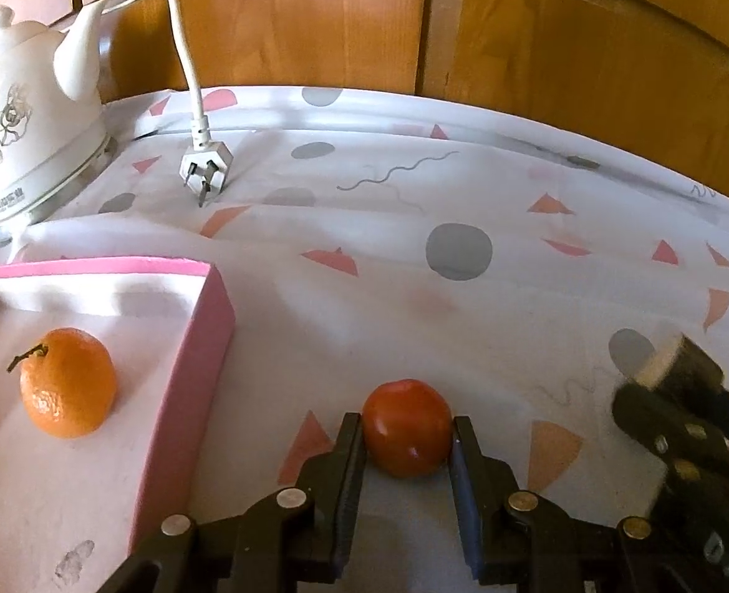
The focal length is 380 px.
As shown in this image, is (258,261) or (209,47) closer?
(258,261)

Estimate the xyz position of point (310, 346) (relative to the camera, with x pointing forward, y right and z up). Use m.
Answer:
(0.144, -0.021, -0.019)

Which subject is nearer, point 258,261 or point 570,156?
point 258,261

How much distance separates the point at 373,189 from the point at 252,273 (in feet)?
0.302

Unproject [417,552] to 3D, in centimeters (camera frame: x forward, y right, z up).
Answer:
(9.5, 1.4, -7.6)

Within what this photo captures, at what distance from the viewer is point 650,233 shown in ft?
0.701

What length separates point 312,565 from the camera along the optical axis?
0.060 meters

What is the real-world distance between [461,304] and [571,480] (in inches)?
3.37

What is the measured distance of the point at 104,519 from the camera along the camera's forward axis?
3.54 inches

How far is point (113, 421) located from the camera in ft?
0.376

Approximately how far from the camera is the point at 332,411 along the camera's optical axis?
0.127 metres

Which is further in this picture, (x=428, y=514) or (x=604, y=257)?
(x=604, y=257)

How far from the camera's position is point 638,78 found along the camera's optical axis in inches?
8.48

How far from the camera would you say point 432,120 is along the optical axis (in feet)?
0.893

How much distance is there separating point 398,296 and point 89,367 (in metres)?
0.125

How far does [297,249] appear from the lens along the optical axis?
6.92 inches

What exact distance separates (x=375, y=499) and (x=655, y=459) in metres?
0.115

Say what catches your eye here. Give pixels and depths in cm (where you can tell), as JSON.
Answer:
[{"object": "white electric kettle", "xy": [25, 134]}, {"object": "red tomato", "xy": [406, 435], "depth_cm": 10.3}, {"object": "wooden wall", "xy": [595, 47], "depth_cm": 21.3}, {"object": "patterned cloth", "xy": [471, 296], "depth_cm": 16.5}, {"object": "pink box", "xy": [184, 390], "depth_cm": 10.2}]
